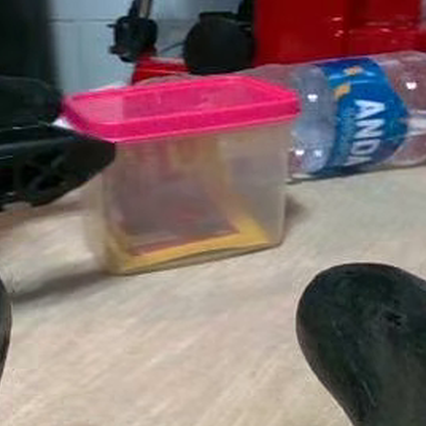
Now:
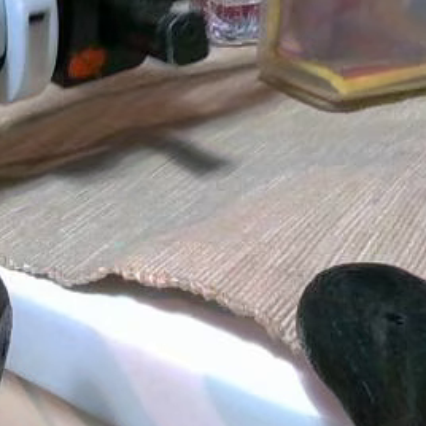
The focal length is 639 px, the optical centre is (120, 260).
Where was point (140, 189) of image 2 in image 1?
[64, 348]
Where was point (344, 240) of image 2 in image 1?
[224, 407]
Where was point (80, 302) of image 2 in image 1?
out of view
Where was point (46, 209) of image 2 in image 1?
out of view
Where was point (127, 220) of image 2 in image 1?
[49, 379]
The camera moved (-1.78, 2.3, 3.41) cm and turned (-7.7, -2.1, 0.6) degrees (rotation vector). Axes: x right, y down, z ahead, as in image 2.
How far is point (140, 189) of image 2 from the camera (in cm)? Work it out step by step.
Match in image 1: (64, 348)
Lens distortion: small
Without the rotation = (64, 348) rotated by (7.7, 2.1, -0.6) degrees = (88, 262)
Shift in y = 262 - 189 = 73 px
Pixels from centre = 262 - 260 = 2 px
Depth = (focal length * move down - pixels from centre * move ahead) / shift = (639 * 2.3 - 2 * 3.41) / 73 = (1469.7 - 6.82) / 73 = 1462.88 / 73 = 20.0 cm
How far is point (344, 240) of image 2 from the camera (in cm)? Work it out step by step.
Match in image 1: (224, 407)
Lens distortion: small
Without the rotation = (224, 407) rotated by (7.7, 2.1, -0.6) degrees = (247, 318)
Shift in x = 247 - 344 = -97 px
Pixels from centre = 247 - 120 = 127 px
Depth = (focal length * move right - pixels from centre * move ahead) / shift = (639 * (-1.78) - 127 * 3.41) / (-97) = (-1137.42 - 433.07) / (-97) = -1570.49 / (-97) = 16.2 cm
